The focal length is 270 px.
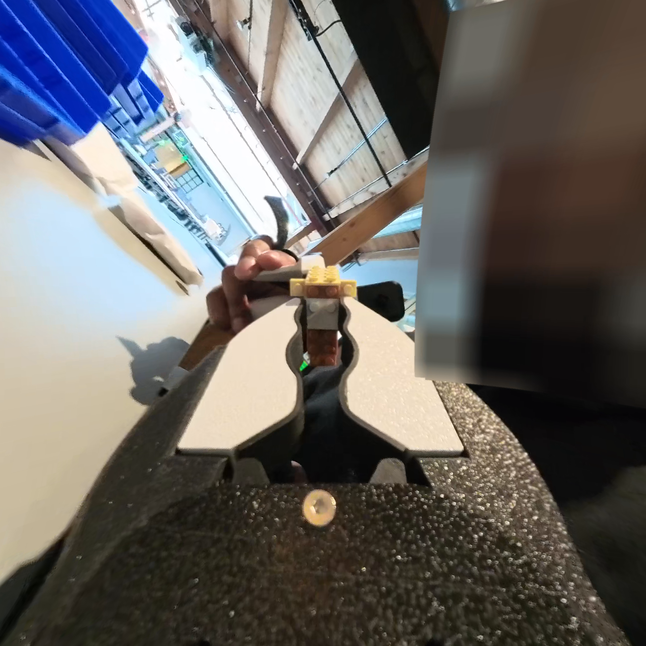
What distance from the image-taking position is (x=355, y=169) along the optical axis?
4.626 metres

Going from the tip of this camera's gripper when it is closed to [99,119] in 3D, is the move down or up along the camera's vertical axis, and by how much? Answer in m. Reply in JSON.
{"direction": "up", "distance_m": 0.243}

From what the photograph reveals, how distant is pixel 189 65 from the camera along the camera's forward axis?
15.944 ft

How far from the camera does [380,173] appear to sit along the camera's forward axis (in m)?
4.154

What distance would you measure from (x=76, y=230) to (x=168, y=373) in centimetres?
17.4

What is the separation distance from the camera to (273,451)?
0.069 m

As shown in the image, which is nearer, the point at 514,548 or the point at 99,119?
the point at 514,548

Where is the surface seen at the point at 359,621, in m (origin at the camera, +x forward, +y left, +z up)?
(0.037, -0.005, -0.041)

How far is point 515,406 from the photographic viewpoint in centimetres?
24.7

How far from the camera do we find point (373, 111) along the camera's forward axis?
3483 mm

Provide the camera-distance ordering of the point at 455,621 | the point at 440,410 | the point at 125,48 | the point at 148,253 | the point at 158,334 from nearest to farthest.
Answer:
the point at 455,621 → the point at 440,410 → the point at 158,334 → the point at 148,253 → the point at 125,48

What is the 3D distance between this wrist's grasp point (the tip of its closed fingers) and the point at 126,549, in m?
0.114

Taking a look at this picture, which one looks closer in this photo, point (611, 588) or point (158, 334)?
point (611, 588)

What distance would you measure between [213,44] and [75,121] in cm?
684.0

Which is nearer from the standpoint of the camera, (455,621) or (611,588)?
(455,621)

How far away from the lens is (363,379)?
81 millimetres

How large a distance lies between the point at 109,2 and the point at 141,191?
0.855 m

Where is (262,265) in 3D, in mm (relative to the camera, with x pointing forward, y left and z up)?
(203, 45, 43)

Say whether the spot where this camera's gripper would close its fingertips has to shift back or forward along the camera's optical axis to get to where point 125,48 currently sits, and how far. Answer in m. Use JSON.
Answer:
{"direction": "forward", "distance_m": 0.330}

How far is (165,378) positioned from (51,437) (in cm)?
10.9

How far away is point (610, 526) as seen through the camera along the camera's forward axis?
0.153 meters

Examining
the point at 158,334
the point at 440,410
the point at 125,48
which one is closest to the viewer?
the point at 440,410

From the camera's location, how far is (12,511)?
8.3cm

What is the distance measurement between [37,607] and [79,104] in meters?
0.489

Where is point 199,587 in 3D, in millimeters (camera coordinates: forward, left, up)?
(40, 18, -39)

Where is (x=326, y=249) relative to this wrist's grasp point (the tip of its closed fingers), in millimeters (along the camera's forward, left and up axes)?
(1630, -24, 470)

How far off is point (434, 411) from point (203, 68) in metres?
6.950
